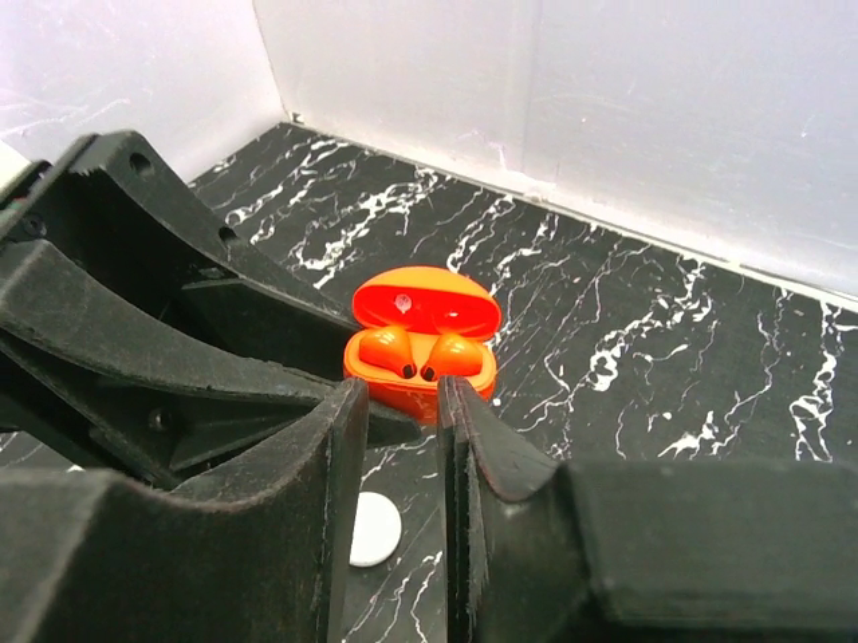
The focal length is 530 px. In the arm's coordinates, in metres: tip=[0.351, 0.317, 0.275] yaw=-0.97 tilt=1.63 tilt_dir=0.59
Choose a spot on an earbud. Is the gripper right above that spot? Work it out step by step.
Earbud: at (385, 347)
Spot straight below the gripper: (411, 439)
Offset right in the picture ≈ -0.005 m
Offset up in the picture ≈ 0.017 m
Picture right, in the arm's axes = (cos(yaw), sin(yaw)) = (cos(-0.97), sin(-0.97)) = (0.565, -0.825)
Picture up, in the arm's axes = (-sin(yaw), cos(yaw)) = (0.825, 0.565)
Move = offset right × picture right + offset up × picture up = -0.005 × (0.565, -0.825) + 0.017 × (0.825, 0.565) = (0.011, 0.014) m
New position = tip + move = (0.351, 0.317) + (0.011, 0.014) = (0.362, 0.331) m
Length of the move = √(0.011² + 0.014²) = 0.018 m
Lined up (within 0.02 m)? 0.018 < 0.02, so yes
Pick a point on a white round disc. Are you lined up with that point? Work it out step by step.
White round disc: at (377, 535)
Spot straight below the gripper: (411, 439)
Offset right in the picture ≈ -0.045 m
Offset up in the picture ≈ 0.053 m, after correcting for the viewing angle (in raw pixels, the point is below the landing spot)
Picture right, in the arm's axes = (cos(yaw), sin(yaw)) = (cos(-0.97), sin(-0.97)) = (0.565, -0.825)
Picture up, in the arm's axes = (-sin(yaw), cos(yaw)) = (0.825, 0.565)
Move = offset right × picture right + offset up × picture up = -0.045 × (0.565, -0.825) + 0.053 × (0.825, 0.565) = (0.018, 0.067) m
New position = tip + move = (0.351, 0.317) + (0.018, 0.067) = (0.369, 0.384) m
Length of the move = √(0.018² + 0.067²) = 0.069 m
Lined up (within 0.02 m)? 0.069 ≥ 0.02, so no
